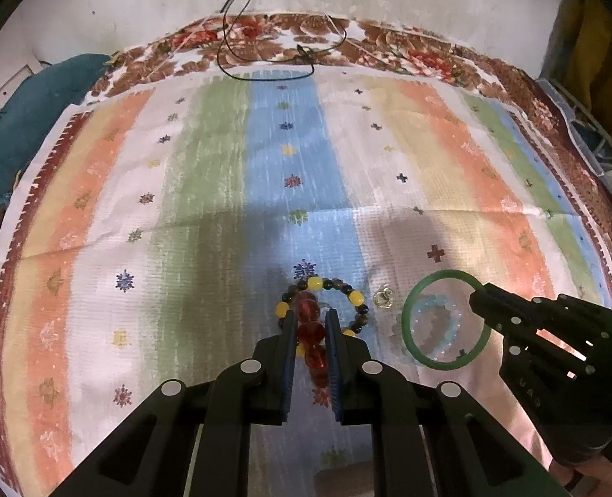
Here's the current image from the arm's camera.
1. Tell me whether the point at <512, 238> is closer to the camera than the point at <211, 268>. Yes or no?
No.
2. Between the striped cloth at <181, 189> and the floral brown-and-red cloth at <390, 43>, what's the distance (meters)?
0.700 metres.
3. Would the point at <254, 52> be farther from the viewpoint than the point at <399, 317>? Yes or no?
Yes.
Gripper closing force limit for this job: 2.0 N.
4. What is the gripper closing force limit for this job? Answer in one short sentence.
The gripper closing force limit is 2.0 N.
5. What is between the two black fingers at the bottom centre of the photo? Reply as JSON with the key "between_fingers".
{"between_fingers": "red beads"}
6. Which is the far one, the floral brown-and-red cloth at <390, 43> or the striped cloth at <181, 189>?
The floral brown-and-red cloth.
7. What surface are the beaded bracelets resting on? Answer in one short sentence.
They are resting on a cloth with multicoloured stripes.
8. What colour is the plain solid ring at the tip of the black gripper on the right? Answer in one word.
Green
